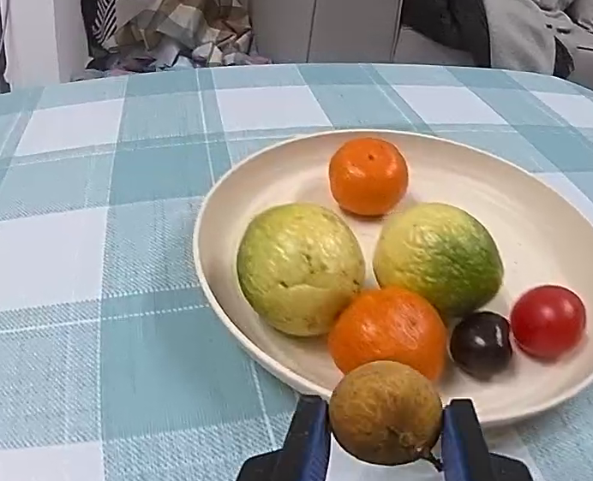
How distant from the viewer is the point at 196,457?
0.169 meters

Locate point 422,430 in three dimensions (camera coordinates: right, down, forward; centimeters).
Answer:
(2.7, 4.2, 10.9)

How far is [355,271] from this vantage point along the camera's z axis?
0.189m

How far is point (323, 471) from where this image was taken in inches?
4.31

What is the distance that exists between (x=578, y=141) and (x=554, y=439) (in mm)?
303

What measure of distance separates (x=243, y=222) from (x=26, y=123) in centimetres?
22.7

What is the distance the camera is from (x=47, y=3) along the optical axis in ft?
3.161

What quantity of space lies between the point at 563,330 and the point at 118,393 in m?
0.175

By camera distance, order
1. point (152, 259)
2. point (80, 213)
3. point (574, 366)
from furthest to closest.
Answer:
point (80, 213) → point (152, 259) → point (574, 366)

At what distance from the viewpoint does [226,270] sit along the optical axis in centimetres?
22.8

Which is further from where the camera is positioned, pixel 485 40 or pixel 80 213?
pixel 485 40

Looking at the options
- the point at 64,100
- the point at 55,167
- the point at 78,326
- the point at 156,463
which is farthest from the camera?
the point at 64,100

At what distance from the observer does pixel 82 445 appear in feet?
0.553

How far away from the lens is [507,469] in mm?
87

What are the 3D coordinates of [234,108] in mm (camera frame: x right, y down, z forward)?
(-48, -98, 383)

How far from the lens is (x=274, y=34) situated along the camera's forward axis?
3.958 ft

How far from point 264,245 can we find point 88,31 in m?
1.525

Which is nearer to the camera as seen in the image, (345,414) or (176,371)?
(345,414)

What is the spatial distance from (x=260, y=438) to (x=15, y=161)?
10.19 inches

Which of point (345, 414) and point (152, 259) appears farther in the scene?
point (152, 259)

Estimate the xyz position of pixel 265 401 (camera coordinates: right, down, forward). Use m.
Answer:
(-0.013, 0.059, 0.189)

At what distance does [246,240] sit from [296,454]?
0.109 m

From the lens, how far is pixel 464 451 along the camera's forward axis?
94 mm
